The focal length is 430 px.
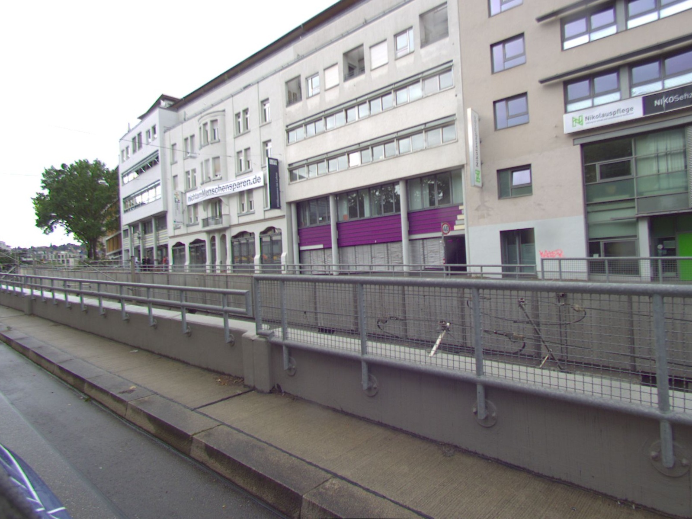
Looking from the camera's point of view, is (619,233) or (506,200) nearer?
(619,233)

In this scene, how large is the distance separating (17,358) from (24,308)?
5619 mm

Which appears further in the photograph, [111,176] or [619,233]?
[111,176]

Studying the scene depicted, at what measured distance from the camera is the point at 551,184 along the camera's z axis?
21.0 meters

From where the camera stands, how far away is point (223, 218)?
4018 centimetres

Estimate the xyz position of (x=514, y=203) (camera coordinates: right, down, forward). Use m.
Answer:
(8.87, -2.87, 22.24)

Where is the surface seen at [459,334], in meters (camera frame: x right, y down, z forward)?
(3.13, 2.00, 11.75)

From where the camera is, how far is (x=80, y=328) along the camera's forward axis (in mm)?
8469

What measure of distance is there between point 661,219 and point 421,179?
1291 centimetres

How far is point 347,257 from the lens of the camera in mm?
31729

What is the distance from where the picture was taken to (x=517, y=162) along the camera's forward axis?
22.1m

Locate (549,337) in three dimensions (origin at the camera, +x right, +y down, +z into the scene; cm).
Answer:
(481, 178, 997)

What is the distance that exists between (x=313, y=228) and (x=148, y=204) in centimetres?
2772

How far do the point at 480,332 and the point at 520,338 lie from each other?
42.1 inches

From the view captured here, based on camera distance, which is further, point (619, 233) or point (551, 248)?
point (551, 248)

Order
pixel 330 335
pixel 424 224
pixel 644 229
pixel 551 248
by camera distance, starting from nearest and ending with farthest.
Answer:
1. pixel 330 335
2. pixel 644 229
3. pixel 551 248
4. pixel 424 224

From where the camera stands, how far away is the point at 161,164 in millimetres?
48823

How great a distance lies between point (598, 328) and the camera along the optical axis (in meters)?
9.34

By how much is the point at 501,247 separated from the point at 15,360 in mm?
20950

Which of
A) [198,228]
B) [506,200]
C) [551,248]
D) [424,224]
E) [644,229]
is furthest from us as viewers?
[198,228]

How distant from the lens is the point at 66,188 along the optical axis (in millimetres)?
69622

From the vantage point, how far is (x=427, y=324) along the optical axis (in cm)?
1245

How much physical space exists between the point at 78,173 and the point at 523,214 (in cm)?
7657
